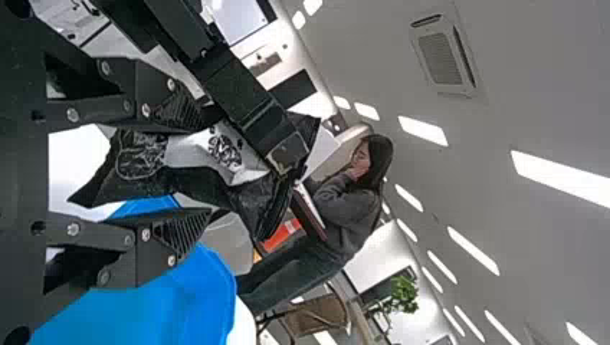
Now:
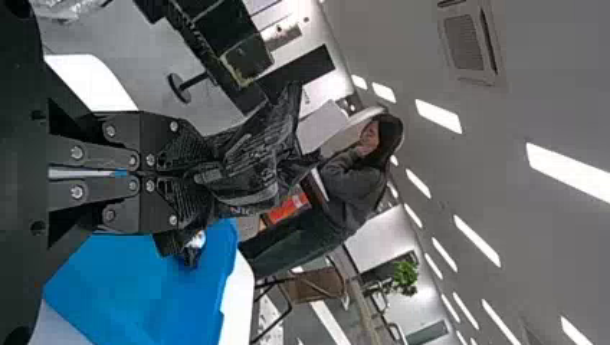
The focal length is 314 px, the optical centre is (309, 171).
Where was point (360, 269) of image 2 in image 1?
[359, 290]
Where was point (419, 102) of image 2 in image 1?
[402, 118]
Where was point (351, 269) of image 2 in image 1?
[350, 291]
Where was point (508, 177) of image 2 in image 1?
[497, 185]
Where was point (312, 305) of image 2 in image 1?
[316, 336]
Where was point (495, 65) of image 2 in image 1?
[473, 78]
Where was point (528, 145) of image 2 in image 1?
[513, 153]
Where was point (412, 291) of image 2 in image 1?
[413, 307]
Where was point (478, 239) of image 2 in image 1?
[474, 249]
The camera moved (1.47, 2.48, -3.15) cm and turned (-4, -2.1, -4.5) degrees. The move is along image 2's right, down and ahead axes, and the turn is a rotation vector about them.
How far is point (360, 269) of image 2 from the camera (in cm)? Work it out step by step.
Same point in image 1: (359, 290)
Lens distortion: small
With the camera's turn undone = (359, 290) rotated by (4, 2.1, 4.5) degrees = (361, 270)
Disparity in x = 361 − 360 = 1 px, too small to triangulate
Estimated depth ≈ 831.7 cm
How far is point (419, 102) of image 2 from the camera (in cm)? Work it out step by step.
Same point in image 1: (402, 118)
Lens distortion: small
With the camera's turn undone = (402, 118) rotated by (4, 2.1, 4.5) degrees = (421, 103)
Disparity in x = 421 − 419 = 2 px, too small to triangulate
Estimated depth ≈ 488.8 cm
